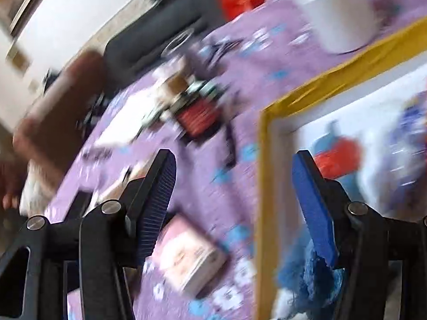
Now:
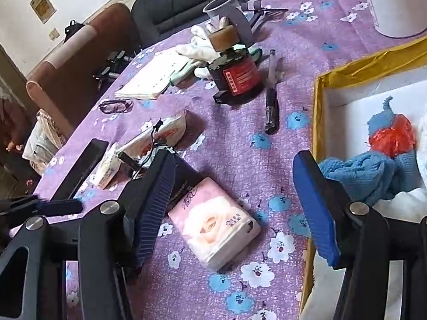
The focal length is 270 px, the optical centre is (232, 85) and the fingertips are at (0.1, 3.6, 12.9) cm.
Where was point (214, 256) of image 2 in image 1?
[186, 285]
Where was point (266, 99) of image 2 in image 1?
[225, 134]
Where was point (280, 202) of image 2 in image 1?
[241, 230]
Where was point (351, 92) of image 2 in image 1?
[298, 117]
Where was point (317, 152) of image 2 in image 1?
[260, 185]
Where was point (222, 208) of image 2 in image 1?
[189, 242]
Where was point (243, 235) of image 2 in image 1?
[209, 265]
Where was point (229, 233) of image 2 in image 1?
[197, 264]
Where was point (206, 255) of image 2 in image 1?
[179, 285]
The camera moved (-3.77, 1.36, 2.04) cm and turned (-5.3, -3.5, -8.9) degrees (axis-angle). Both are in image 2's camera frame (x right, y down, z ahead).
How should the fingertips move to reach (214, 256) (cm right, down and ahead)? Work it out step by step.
Match in image 1: (186, 285)
Lens distortion: too large to triangulate
Depth ≈ 17.7 cm
Right of the camera ≈ -1.4 cm
Down from the camera ≈ 13.2 cm
Offset = (right, down, depth) − fingertips = (-1.4, 13.2, 17.7) − (0.1, 3.6, 12.9) = (-1.5, 9.6, 4.8) cm
Is that point where the fingertips would close? no
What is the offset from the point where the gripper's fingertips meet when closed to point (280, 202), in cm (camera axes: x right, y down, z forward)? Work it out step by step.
Match in image 1: (241, 230)
Lens distortion: too large to triangulate
Depth ≈ 20.7 cm
Right of the camera ≈ 4.0 cm
Down from the camera ≈ 9.7 cm
Offset = (right, down, depth) − fingertips = (4.0, 9.7, 20.7) − (0.1, 3.6, 12.9) = (3.9, 6.1, 7.8) cm
Is that point where the fingertips would close? no
